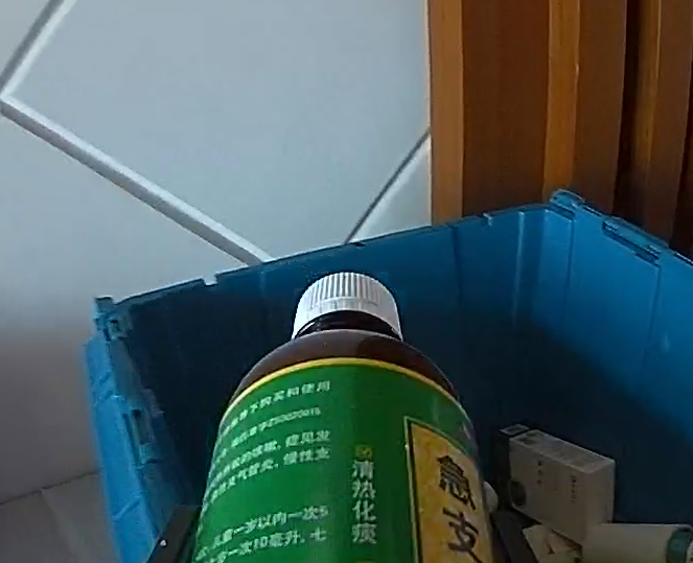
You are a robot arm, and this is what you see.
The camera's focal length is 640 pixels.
Input: How far away from the viewer does the point at (x=210, y=320) sit? No need to be exact.
Output: about 0.45 m
Input: What depth would a depth sensor at the camera report for the point at (x=58, y=150)? No need to be exact.
Output: about 0.55 m
Input: For this image, determine the depth of the point at (x=659, y=395). No need to be exact.
Output: about 0.43 m
Input: distance from camera to the point at (x=10, y=548)? No need to be exact.
Output: about 0.57 m
